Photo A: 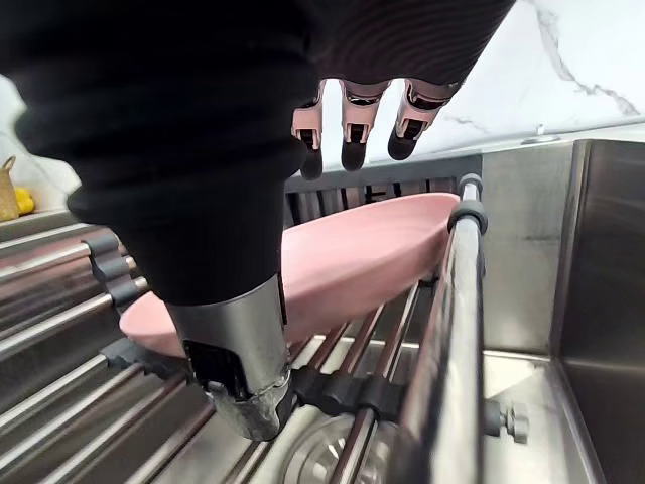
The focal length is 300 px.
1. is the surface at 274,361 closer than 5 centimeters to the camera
Nope
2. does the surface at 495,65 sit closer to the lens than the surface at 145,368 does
Nope
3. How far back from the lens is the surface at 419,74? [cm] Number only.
7.8
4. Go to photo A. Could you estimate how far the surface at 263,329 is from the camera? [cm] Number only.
7.3
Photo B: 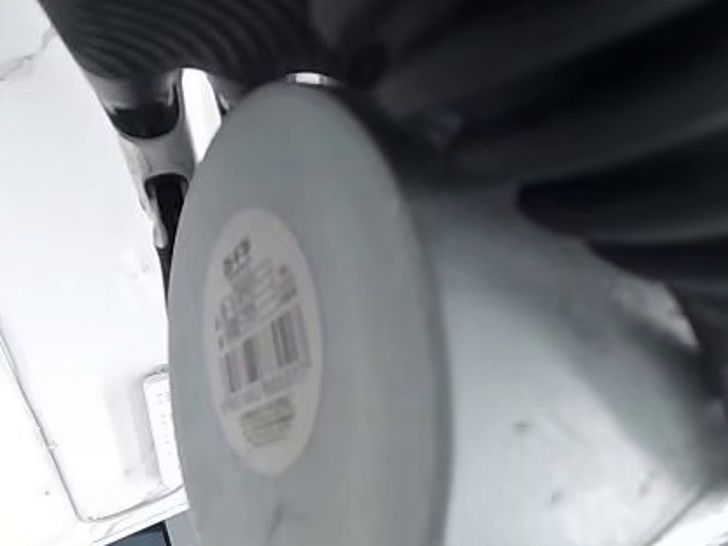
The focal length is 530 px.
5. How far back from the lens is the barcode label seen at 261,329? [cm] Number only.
8.7
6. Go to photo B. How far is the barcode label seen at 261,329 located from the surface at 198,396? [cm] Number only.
3.0
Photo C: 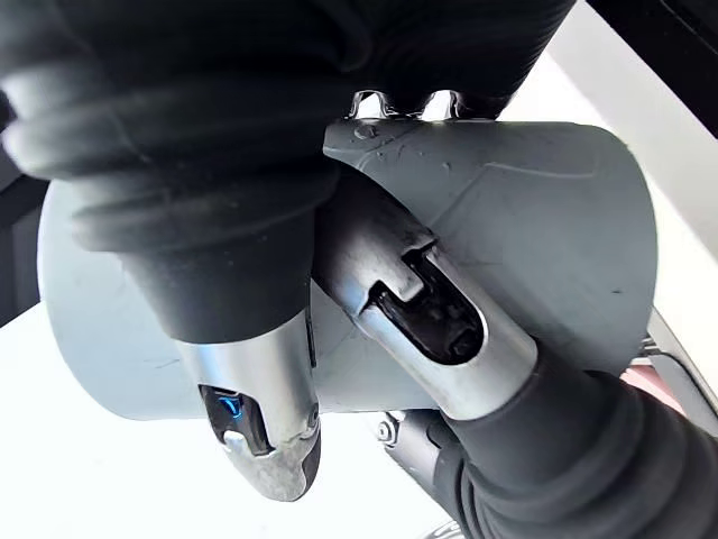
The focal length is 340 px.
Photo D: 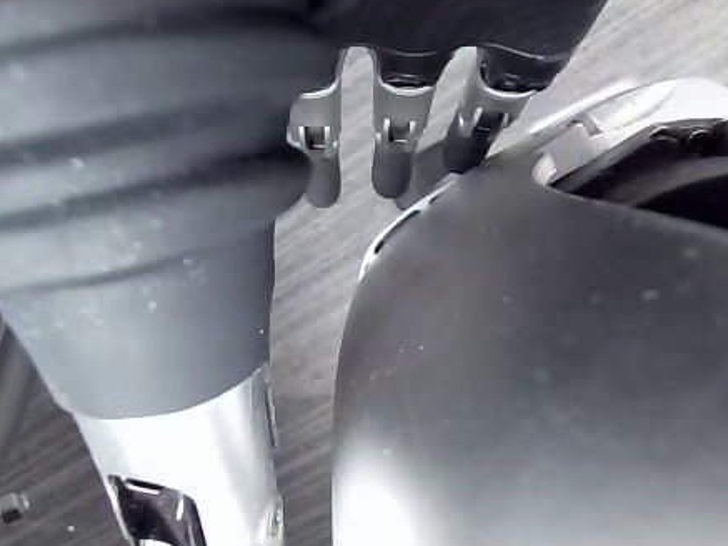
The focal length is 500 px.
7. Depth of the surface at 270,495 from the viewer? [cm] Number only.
6.7
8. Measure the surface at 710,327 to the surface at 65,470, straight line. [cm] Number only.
88.5
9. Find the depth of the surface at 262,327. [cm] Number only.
6.1
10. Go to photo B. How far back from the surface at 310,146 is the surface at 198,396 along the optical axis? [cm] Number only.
3.3
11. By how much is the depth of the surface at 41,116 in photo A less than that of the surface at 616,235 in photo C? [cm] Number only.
4.3
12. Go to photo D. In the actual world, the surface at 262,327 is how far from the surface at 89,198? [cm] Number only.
2.5
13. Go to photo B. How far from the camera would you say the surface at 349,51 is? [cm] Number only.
6.8
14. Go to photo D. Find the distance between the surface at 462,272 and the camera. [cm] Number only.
9.5
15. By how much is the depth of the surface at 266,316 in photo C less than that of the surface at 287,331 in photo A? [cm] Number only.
3.8
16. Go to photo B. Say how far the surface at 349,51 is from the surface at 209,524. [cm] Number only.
9.0
